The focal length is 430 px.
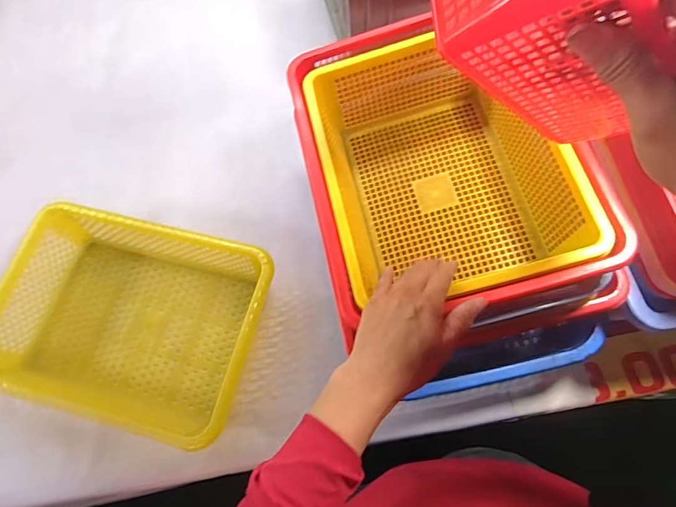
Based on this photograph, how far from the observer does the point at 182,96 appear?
81.5 centimetres

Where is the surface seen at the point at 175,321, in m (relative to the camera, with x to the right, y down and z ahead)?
(-0.241, 0.102, 0.646)

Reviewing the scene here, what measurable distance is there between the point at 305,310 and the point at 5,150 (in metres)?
0.590

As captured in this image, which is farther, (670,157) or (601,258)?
(601,258)

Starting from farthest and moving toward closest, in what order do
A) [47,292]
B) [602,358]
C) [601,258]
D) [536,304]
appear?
[47,292] → [602,358] → [536,304] → [601,258]

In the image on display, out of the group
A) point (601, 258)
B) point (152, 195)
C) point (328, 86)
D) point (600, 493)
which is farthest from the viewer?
point (600, 493)

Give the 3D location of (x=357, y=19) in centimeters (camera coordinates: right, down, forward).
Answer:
(2.5, -31.0, 57.8)

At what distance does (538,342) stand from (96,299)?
25.63 inches

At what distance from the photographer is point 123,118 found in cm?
78.7

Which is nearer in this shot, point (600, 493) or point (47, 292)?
point (47, 292)

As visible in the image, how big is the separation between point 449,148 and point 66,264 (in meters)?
0.598

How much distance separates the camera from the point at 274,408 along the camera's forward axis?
0.593 m

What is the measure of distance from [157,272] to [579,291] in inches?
22.61

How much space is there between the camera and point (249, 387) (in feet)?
1.981

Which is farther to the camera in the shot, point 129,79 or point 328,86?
point 129,79

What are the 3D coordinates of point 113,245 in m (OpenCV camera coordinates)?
(-0.353, -0.013, 0.684)

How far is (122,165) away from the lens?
74.6 centimetres

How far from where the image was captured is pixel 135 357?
628 millimetres

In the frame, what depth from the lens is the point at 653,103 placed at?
0.632 ft

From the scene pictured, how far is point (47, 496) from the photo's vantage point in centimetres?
58.9

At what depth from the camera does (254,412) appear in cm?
59.0

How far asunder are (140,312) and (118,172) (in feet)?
0.823

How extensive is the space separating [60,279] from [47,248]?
0.057 metres
